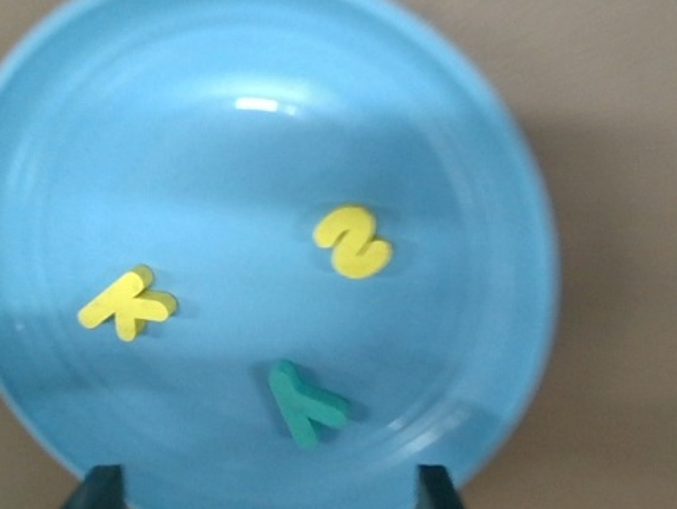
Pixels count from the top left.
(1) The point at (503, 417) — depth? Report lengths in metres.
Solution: 0.203
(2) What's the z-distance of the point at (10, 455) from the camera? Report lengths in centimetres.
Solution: 25.6
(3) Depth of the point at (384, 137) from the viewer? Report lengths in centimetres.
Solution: 19.2
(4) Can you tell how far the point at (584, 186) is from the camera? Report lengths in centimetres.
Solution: 20.4
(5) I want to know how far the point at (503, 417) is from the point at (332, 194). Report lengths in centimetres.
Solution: 9.2
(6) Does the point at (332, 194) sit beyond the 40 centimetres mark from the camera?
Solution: No
